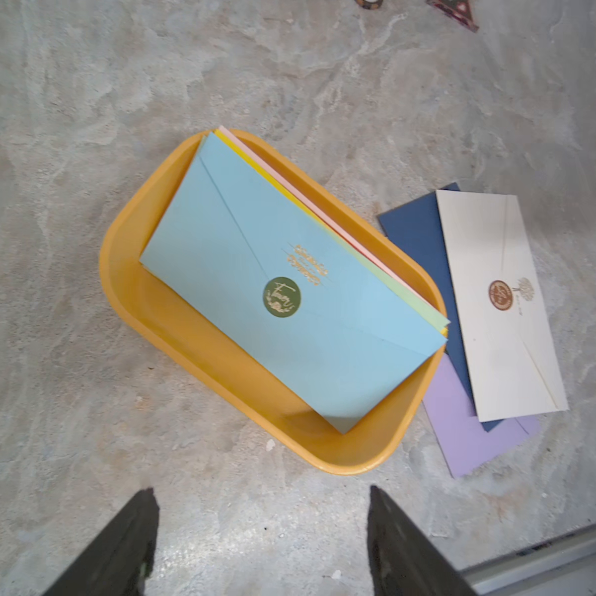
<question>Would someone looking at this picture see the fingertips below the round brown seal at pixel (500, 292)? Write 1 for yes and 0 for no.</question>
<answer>1</answer>
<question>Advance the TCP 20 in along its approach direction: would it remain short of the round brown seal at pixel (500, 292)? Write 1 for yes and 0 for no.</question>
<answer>0</answer>
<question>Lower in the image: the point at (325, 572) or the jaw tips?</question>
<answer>the point at (325, 572)</answer>
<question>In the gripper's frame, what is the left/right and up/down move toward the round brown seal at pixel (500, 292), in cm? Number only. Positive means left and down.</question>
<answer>(-24.4, 5.2)</answer>
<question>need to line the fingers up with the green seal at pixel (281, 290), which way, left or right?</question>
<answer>right</answer>
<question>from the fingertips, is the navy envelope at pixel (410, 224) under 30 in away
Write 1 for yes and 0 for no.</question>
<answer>1</answer>
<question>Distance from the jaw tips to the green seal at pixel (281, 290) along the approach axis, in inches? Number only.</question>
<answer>6.7</answer>
